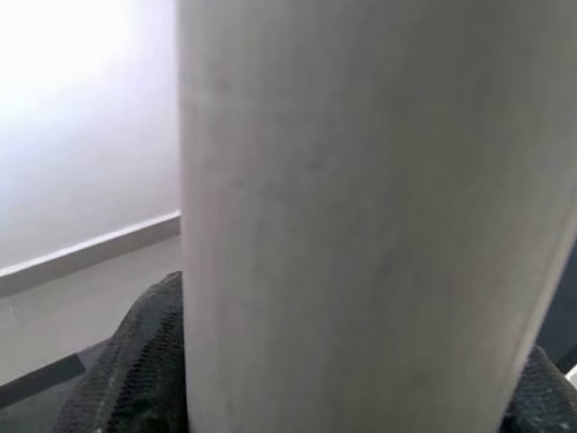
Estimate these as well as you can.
(1) How much depth separates pixel [460, 30] from pixel [141, 346]?
(a) 4.1 cm
(b) 2.2 cm
(c) 1.2 cm
(d) 7.7 cm
Solution: (b) 2.2 cm
(2) What is the distance between the camera and pixel [402, 308]?
(a) 12.2 cm
(b) 8.1 cm
(c) 5.4 cm
Solution: (c) 5.4 cm
(3) How far is pixel [460, 30] to pixel [141, 346]?
(a) 10.2 cm
(b) 5.0 cm
Solution: (b) 5.0 cm
(4) Identify the one closer to the camera: pixel [262, 3] or pixel [139, 344].
(a) pixel [262, 3]
(b) pixel [139, 344]
Solution: (a) pixel [262, 3]
